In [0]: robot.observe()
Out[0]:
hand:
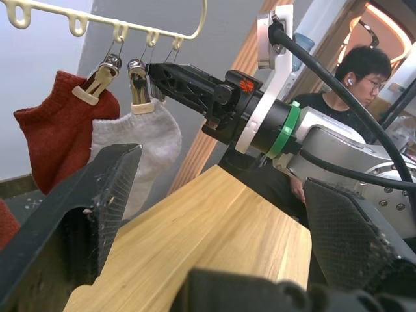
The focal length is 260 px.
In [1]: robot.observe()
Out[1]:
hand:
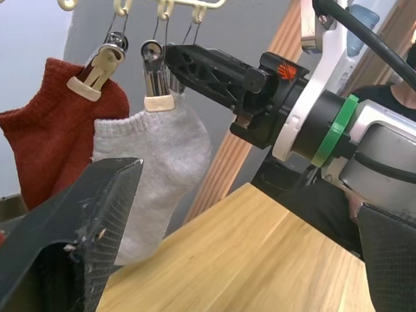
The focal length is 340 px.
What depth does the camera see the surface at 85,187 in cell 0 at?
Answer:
6.4 centimetres
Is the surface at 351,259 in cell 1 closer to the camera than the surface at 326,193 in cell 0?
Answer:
No
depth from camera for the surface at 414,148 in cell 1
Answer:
18.2 centimetres
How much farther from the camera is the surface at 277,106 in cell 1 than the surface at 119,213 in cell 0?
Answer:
13.1 centimetres
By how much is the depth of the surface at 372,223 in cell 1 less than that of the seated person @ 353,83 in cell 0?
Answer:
84.2 centimetres
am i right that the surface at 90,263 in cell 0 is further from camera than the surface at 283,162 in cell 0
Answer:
No
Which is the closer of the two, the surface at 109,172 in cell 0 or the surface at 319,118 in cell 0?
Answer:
The surface at 109,172 in cell 0
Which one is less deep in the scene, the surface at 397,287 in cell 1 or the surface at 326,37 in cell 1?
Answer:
The surface at 397,287 in cell 1
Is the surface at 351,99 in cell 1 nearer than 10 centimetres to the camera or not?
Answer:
No
